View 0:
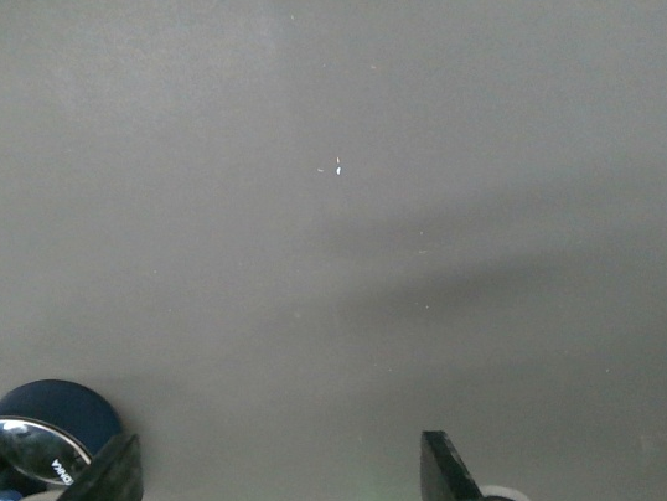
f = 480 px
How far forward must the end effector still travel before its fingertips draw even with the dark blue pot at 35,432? 31.5 centimetres
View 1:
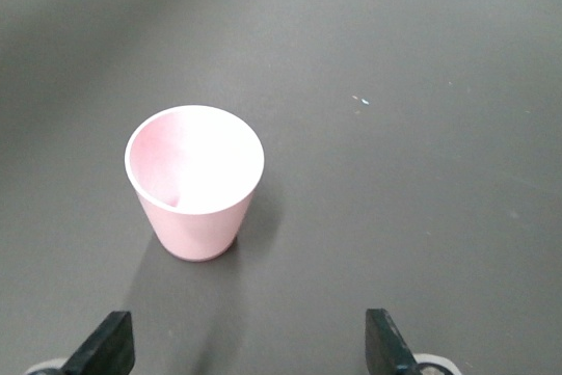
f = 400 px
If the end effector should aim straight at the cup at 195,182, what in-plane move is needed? left: 4.7 centimetres / up: 5.3 centimetres
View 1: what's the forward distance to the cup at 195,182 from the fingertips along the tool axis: 12.7 centimetres
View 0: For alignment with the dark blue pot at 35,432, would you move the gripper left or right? left
